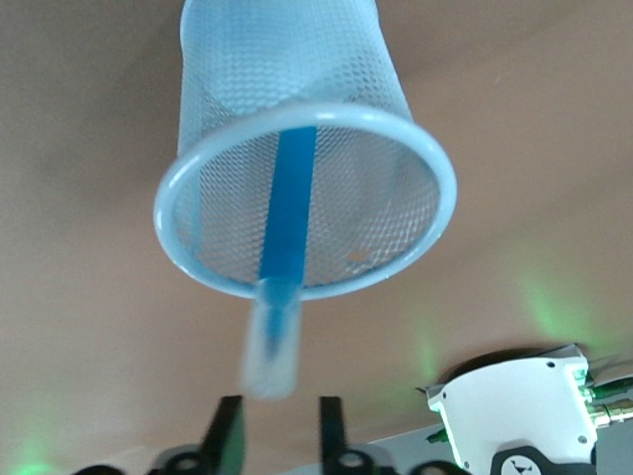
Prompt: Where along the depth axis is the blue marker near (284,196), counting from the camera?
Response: 15.0 centimeters

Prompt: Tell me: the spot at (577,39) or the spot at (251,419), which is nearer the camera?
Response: the spot at (577,39)

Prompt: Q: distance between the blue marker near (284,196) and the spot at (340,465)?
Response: 7.8 centimeters

